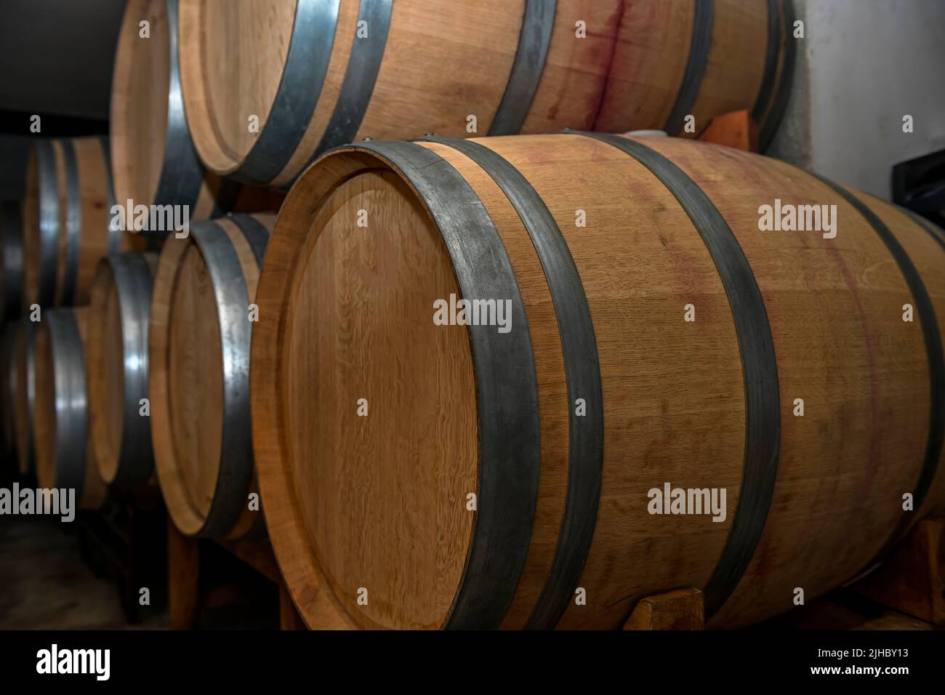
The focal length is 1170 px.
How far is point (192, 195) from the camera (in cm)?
223.4
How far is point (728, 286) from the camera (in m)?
1.506
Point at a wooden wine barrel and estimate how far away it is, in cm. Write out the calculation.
Location: (205, 374)
Edges: (202, 535), (211, 220)
Apparent size = sqrt((211 - 202)**2 + (535 - 220)**2) = 315 px
Physical size ~ 55.5 cm
Depth = focal length * physical size / apparent size = 1170 * 55.5 / 315 = 206.1 cm
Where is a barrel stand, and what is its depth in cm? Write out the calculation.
Location: (191, 577)
Edges: (167, 570), (284, 587)
Apparent size = sqrt((284 - 167)**2 + (587 - 570)**2) = 118 px
Physical size ~ 26.2 cm
Depth = focal length * physical size / apparent size = 1170 * 26.2 / 118 = 259.8 cm
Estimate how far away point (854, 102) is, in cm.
213.6
